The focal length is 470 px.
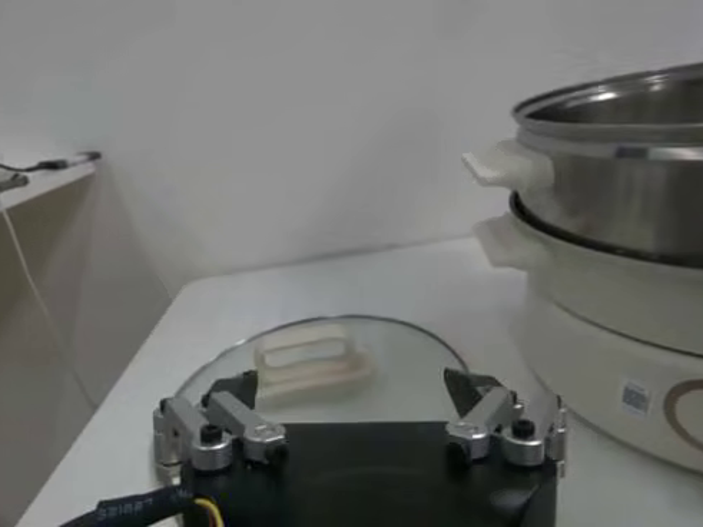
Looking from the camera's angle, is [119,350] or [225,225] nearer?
[225,225]

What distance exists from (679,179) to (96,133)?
0.696 m

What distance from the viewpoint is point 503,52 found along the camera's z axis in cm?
62.8

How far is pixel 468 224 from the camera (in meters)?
0.720

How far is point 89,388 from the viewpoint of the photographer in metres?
0.828

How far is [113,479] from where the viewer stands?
364 millimetres

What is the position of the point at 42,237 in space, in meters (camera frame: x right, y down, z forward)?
(-0.492, -0.042, 0.718)

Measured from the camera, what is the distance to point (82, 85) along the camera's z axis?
63.7 cm

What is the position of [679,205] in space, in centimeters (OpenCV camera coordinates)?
(16.2, -2.9, 23.9)

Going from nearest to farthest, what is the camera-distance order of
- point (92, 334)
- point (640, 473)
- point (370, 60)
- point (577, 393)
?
point (640, 473) < point (577, 393) < point (370, 60) < point (92, 334)

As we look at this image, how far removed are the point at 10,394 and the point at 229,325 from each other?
1.868ft

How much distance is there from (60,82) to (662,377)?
0.757 metres

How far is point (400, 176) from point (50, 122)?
0.512 metres

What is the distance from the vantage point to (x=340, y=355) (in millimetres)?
404

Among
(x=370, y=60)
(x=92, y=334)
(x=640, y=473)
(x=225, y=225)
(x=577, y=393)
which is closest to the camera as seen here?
(x=640, y=473)

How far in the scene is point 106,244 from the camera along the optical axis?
2.377 feet

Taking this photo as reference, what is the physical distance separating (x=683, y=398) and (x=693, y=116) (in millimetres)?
283

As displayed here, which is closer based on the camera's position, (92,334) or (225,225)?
(225,225)

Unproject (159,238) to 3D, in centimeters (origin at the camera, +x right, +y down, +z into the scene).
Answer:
(-30.2, -3.9, 72.3)

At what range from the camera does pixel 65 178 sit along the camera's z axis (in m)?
0.606

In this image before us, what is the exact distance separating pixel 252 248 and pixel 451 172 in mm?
321

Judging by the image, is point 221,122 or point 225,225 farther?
point 225,225

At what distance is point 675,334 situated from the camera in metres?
0.267
